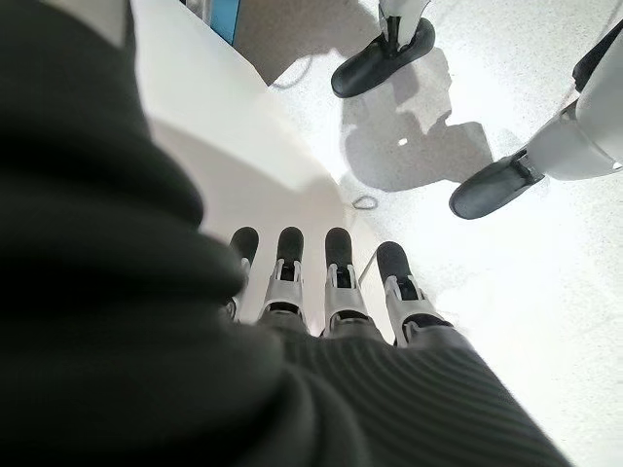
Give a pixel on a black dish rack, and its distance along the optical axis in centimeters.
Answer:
I don't see any black dish rack in this image.
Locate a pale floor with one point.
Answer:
(544, 242)
